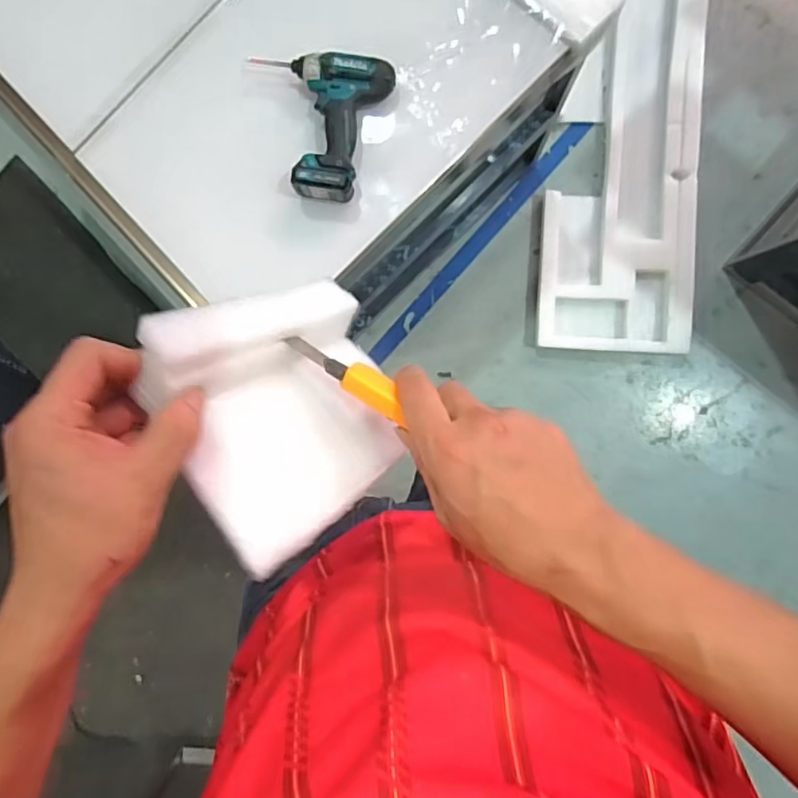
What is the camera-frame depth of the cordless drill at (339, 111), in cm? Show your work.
Opposite edges: (322, 52), (322, 201)
Actual span across the view ≈ 21.4 cm
Span in the image = 201 − 52 = 149 px
Focal length ≈ 570 px
Depth = focal length × actual span ÷ span in the image = 570 × 21.4 ÷ 149 = 81.9 cm
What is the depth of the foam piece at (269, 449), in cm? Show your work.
Opposite edges: (150, 314), (300, 553)
Actual span across the view ≈ 18.7 cm
Span in the image = √((300 − 150)² + (553 − 314)²) = 282 px
Depth = focal length × actual span ÷ span in the image = 570 × 18.7 ÷ 282 = 37.8 cm
